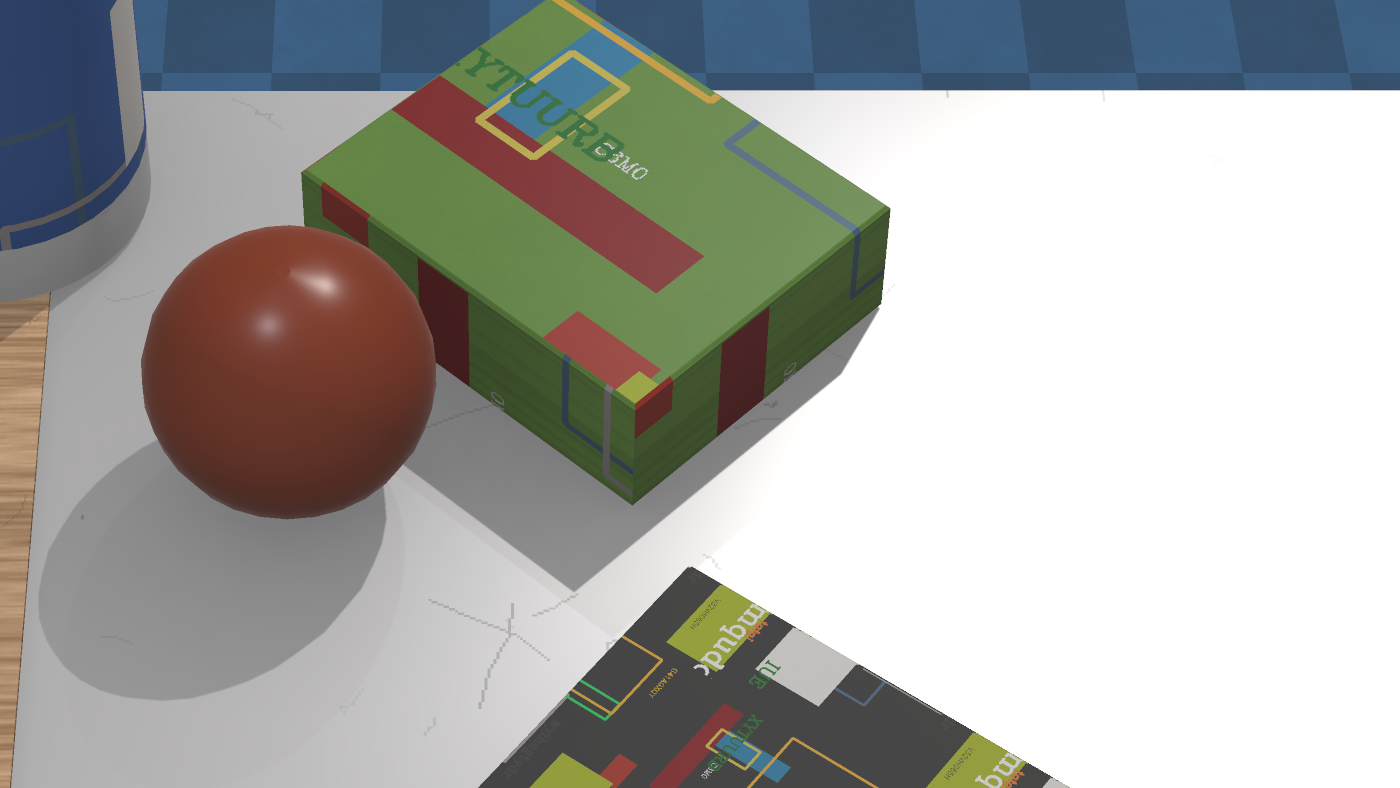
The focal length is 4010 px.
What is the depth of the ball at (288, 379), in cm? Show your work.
Physical size ≈ 5.6 cm
Endpoints: (288, 225), (288, 518)
Size in the image = 518 - 225 = 293 px
Depth = focal length * physical size / size in the image = 4010 * 5.6 / 293 = 76.6 cm
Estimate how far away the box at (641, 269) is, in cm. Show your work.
Physical size ≈ 9.8 cm
Endpoints: (406, 98), (789, 377)
Size in the image = sqrt((789 - 406)^2 + (377 - 98)^2) = 474 px
Depth = focal length * physical size / size in the image = 4010 * 9.8 / 474 = 82.9 cm
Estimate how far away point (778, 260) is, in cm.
79.6
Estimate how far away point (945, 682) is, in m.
0.77
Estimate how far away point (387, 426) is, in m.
0.76
